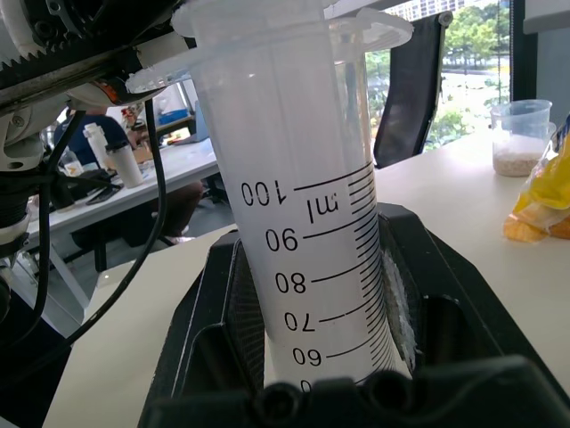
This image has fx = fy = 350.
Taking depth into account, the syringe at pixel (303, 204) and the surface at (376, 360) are 4 centimetres apart.
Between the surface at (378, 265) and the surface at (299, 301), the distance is 2 centimetres.
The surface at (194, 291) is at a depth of 7 centimetres.
